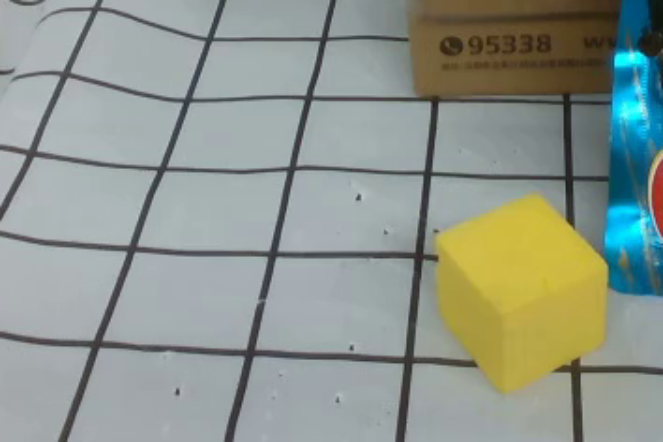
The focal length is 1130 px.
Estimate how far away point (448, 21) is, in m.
0.41
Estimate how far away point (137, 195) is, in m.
0.42
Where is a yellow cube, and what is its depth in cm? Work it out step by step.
Location: (521, 291)
Opposite edges: (485, 214), (562, 366)
Apparent size = sqrt((562 - 485)**2 + (366 - 214)**2) = 170 px
True size ~ 5.0 cm
Depth = focal length * true size / apparent size = 1130 * 5.0 / 170 = 33.2 cm
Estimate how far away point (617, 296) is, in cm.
36.1
